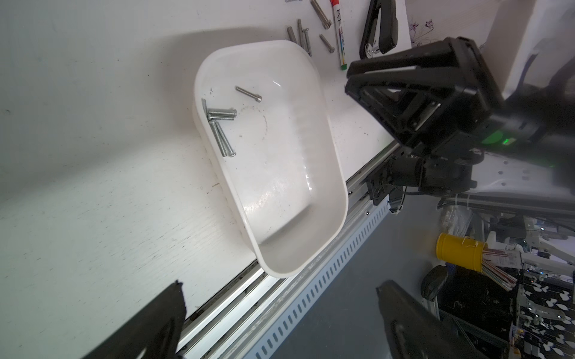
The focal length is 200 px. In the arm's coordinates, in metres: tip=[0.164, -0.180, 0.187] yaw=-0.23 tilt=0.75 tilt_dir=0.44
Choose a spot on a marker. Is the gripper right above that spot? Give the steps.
Marker: at (342, 60)
Spot straight below the gripper: (197, 218)
Offset right in the image ≈ 0.254 m
Offset up in the image ≈ 0.243 m
Image right, in the arm's axes = (cos(yaw), sin(yaw)) = (cos(-0.23), sin(-0.23)) = (0.974, -0.228)
Image up, in the arm's axes = (-sin(yaw), cos(yaw)) = (0.228, 0.974)
Move = offset right × image right + offset up × image up = 0.254 × (0.974, -0.228) + 0.243 × (0.228, 0.974) = (0.303, 0.179) m
New position = tip + move = (0.164, -0.180) + (0.303, 0.179) = (0.467, -0.001) m
Distance to move = √(0.303² + 0.179²) = 0.352 m
Lined up (within 0.02 m)? 0.352 ≥ 0.02, so no
